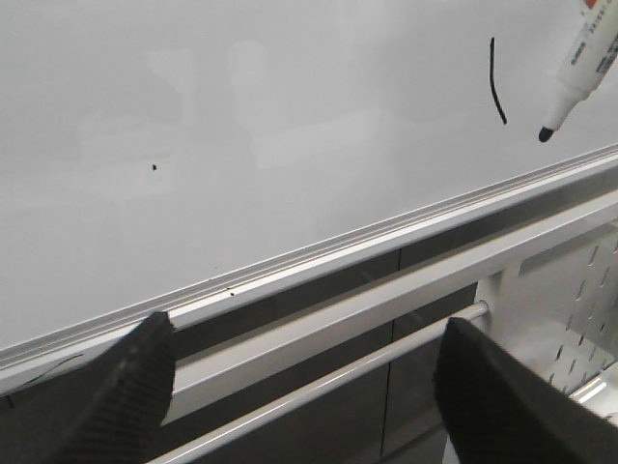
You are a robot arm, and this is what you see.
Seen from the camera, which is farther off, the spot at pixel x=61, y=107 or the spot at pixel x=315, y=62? The spot at pixel x=315, y=62.
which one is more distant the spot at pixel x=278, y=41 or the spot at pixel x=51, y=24 The spot at pixel x=278, y=41.
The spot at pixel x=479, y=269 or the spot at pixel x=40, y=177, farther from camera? The spot at pixel x=479, y=269.
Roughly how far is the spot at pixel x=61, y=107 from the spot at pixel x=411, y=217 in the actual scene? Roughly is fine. 0.19m.
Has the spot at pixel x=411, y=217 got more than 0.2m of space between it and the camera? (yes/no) Yes.
